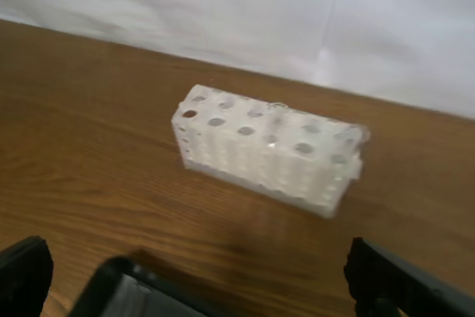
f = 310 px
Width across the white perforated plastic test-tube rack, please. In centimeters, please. 10.4
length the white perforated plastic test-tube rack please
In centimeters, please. 22.1
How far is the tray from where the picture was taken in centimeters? 30.5
